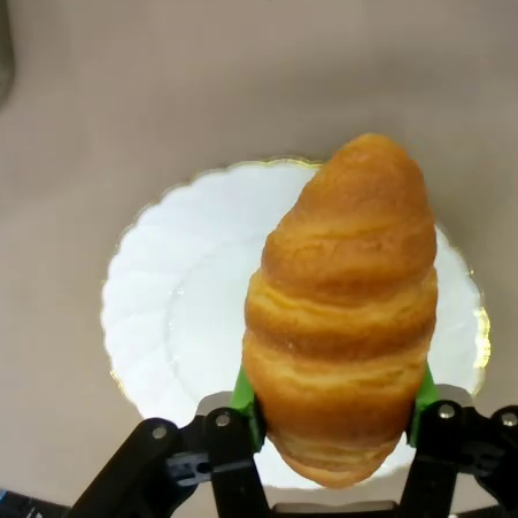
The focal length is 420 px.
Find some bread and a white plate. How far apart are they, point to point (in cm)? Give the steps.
Bread: pixel (340, 306), depth ~ 10.0 cm
White plate: pixel (182, 268), depth ~ 21.3 cm
Difference in the image plane ~ 7.7 cm
Depth difference = 21.3 - 10.0 = 11.3 cm
Total distance = sqrt(difference in the image plane**2 + depth difference**2) = sqrt(7.7**2 + 11.3**2) = 13.7 cm
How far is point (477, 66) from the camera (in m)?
0.172
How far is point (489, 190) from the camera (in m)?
0.194
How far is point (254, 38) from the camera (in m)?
0.176
